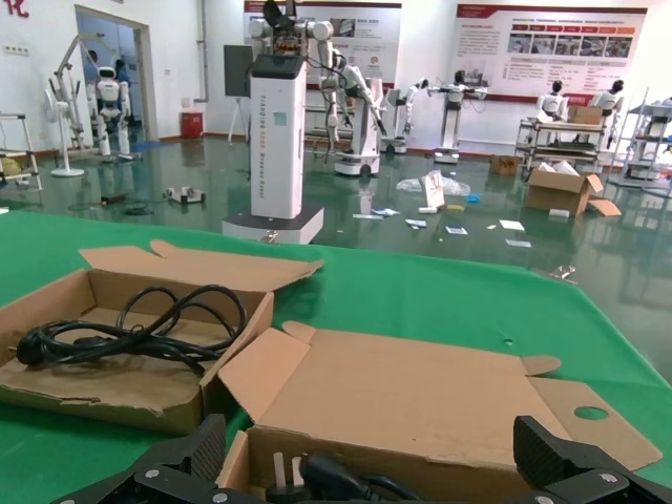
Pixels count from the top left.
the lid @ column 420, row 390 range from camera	0.38 m.
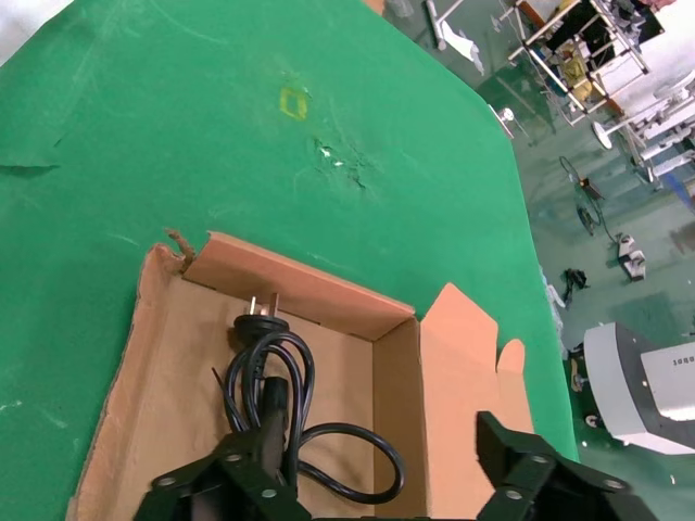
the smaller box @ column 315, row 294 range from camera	0.31 m.
